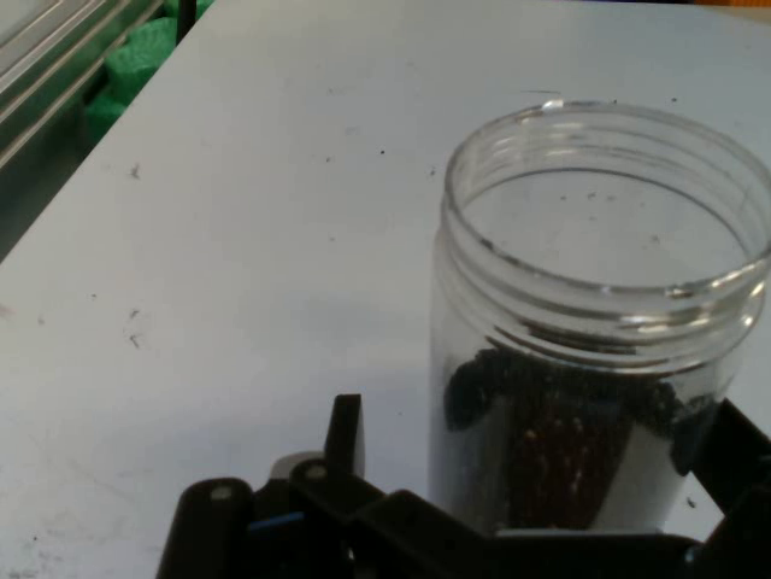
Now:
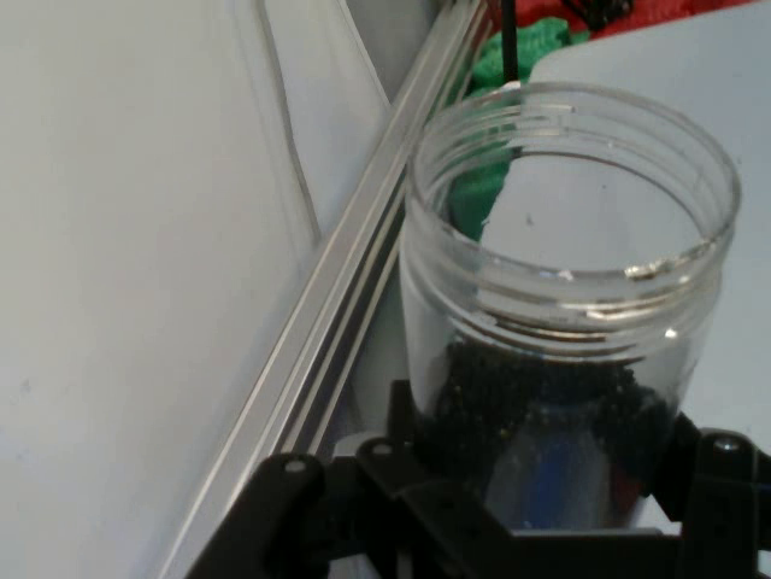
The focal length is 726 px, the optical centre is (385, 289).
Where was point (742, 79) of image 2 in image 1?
[415, 74]
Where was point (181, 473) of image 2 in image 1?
out of view
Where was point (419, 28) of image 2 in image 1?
out of view
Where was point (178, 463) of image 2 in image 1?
out of view
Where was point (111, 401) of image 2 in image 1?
out of view
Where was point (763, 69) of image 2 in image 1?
[438, 70]
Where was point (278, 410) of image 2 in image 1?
out of view
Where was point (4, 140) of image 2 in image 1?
out of view
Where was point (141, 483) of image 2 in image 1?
out of view
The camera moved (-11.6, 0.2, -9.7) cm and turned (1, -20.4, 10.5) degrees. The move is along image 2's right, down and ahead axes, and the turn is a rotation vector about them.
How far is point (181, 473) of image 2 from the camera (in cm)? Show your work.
Same point in image 1: out of view, so can't triangulate
Estimated depth ≈ 57.7 cm
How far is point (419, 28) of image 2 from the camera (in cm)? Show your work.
Same point in image 1: out of view, so can't triangulate
Estimated depth ≈ 104.6 cm
